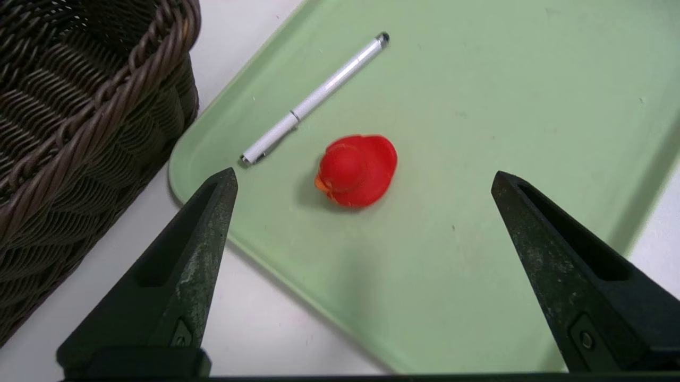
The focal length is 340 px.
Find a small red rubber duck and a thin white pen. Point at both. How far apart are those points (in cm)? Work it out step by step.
Small red rubber duck: pixel (357, 170), depth ~ 19.1 cm
Thin white pen: pixel (316, 98), depth ~ 24.0 cm
Offset in the image plane ~ 6.0 cm
Depth offset = 24.0 - 19.1 = 4.9 cm
Total distance = sqrt(offset in the image plane**2 + depth offset**2) = sqrt(6.0**2 + 4.9**2) = 7.7 cm
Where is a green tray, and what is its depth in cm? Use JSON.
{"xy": [478, 106], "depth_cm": 23.4}
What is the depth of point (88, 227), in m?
0.208
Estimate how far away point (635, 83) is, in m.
0.229
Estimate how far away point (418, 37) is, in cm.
25.3
